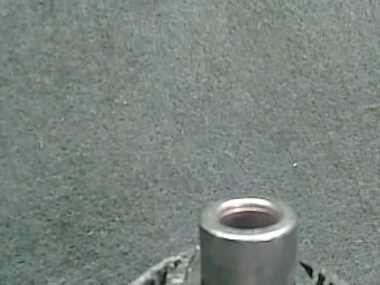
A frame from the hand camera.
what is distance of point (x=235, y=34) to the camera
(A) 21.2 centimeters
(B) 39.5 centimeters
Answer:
A
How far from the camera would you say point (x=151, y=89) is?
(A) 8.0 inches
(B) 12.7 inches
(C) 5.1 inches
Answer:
A
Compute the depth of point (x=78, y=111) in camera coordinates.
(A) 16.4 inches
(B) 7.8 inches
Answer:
B
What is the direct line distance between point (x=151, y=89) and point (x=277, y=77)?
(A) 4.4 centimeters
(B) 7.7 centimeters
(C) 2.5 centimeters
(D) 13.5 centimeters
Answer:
A
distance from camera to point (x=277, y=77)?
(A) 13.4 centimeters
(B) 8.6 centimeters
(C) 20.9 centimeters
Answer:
C
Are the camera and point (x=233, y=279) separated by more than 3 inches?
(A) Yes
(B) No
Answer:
A
